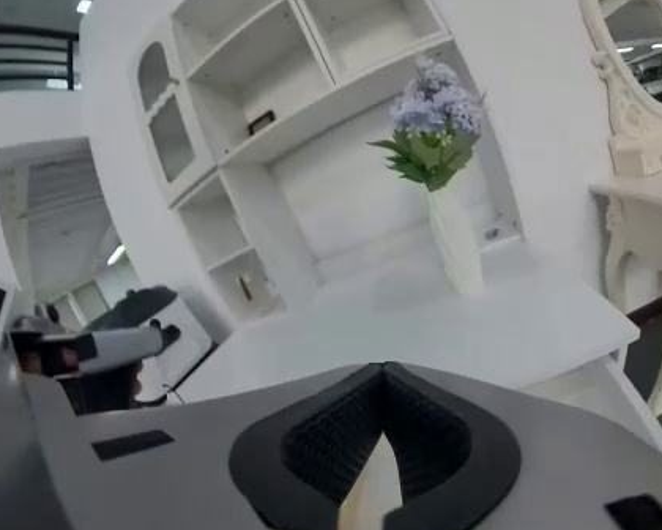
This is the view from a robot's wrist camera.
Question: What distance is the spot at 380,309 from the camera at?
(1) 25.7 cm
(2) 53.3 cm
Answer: 2

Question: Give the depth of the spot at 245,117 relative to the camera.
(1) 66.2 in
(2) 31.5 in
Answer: 2

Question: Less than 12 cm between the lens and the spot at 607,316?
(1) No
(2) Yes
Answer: 1

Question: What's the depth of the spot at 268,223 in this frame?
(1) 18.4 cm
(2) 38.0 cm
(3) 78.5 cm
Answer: 3

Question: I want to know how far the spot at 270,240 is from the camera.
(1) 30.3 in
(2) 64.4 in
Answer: 1

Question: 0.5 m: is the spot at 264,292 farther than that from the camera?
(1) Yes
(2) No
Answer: 1

